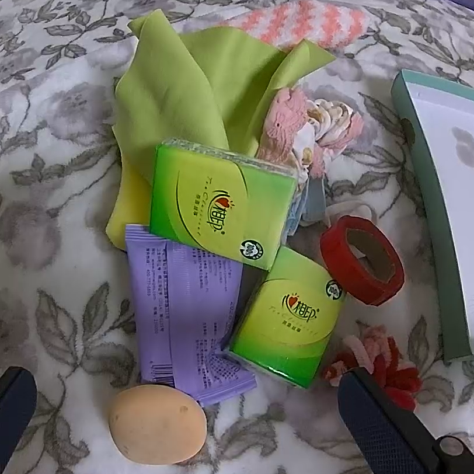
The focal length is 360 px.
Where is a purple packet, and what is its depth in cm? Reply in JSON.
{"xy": [187, 315], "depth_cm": 16.8}
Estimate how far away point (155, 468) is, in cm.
17.4
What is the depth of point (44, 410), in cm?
19.0
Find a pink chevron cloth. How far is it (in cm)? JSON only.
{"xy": [303, 21], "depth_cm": 18.0}
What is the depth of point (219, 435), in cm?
17.7
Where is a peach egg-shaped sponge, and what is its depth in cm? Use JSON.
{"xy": [157, 423], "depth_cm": 15.6}
